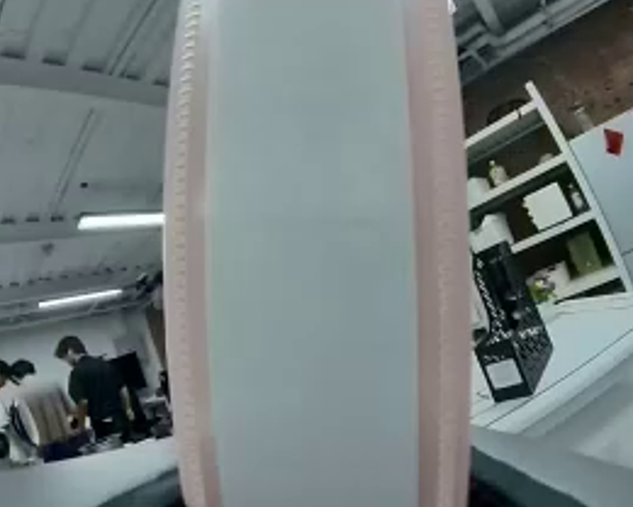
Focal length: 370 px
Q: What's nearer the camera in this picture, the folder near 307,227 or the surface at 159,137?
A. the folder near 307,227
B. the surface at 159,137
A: A
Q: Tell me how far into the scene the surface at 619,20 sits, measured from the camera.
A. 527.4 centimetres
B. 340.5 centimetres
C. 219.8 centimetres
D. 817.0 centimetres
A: C
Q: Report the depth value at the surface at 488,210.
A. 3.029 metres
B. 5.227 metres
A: A
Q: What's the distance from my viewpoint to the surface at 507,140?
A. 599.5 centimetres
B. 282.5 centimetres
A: B
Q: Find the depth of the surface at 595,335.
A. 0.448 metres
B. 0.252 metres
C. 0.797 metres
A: C
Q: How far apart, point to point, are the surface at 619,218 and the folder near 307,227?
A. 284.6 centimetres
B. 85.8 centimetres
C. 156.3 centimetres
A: A
